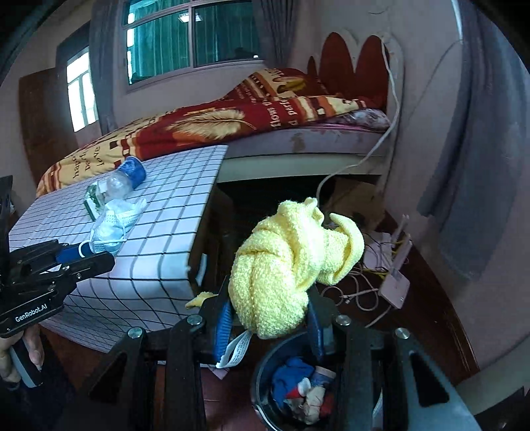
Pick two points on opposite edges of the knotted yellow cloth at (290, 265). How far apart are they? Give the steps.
Real size ≈ 3.9 cm
Opposite edges: (253, 230), (311, 285)
Size in pixels = √((311 − 253)² + (285 − 230)²) = 80 px
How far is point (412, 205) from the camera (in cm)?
70.9
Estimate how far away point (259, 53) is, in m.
1.574
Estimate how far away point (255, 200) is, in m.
1.148
